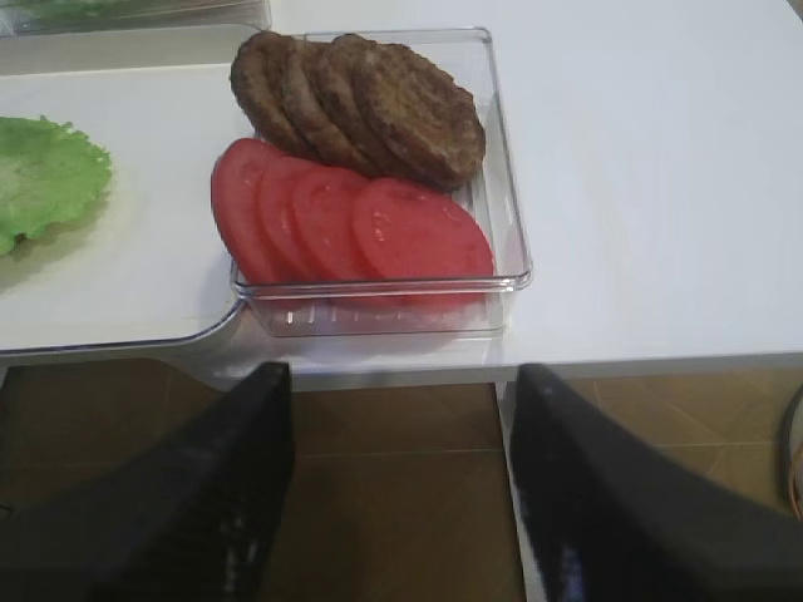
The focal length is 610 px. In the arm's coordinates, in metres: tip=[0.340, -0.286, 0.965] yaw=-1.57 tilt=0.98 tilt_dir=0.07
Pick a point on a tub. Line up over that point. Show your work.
Tub: pixel (502, 240)
Going straight down, the gripper lands at: (438, 556)
Offset right in the picture ≈ 0.039 m
Offset up in the picture ≈ 0.160 m
Picture right, in the arm's axes = (cos(yaw), sin(yaw)) = (cos(-1.57), sin(-1.57)) = (0.001, -1.000)
Picture up, in the arm's axes = (-sin(yaw), cos(yaw)) = (1.000, 0.001)
Move = offset right × picture right + offset up × picture up = 0.039 × (0.001, -1.000) + 0.160 × (1.000, 0.001) = (0.160, -0.039) m
Goal = tip + move = (0.340, -0.286) + (0.160, -0.039) = (0.500, -0.325) m
Distance to move = √(0.160² + (-0.039)²) = 0.165 m
Lined up already (within 0.02 m)? 0.165 ≥ 0.02, so no
